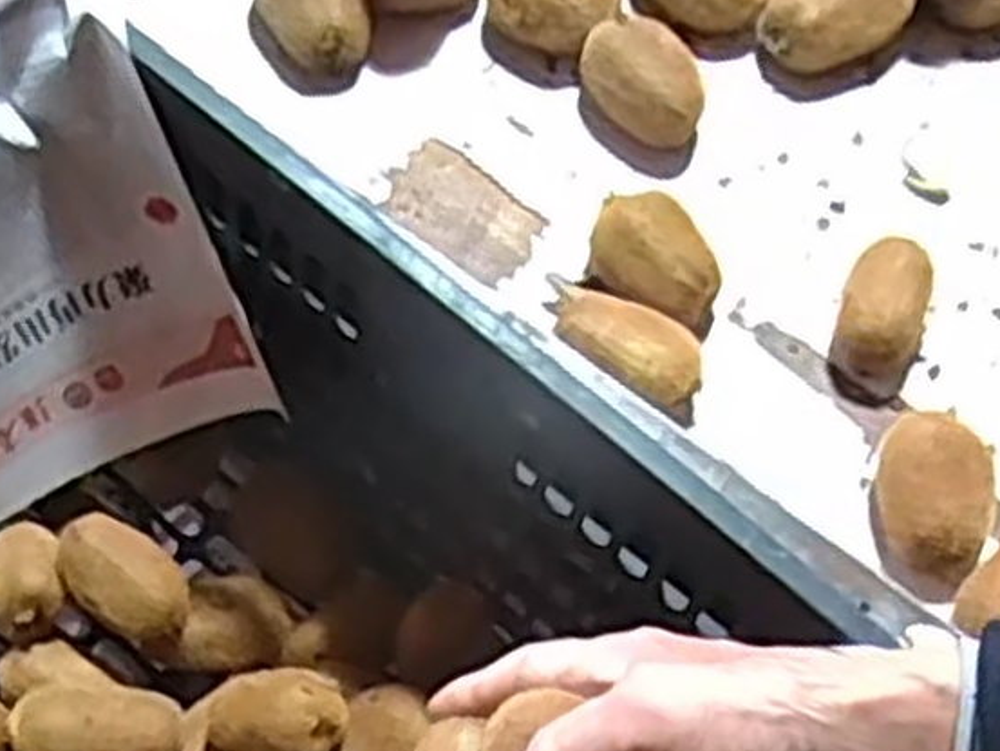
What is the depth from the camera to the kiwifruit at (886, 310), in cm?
61.5
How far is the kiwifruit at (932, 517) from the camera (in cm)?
58.3
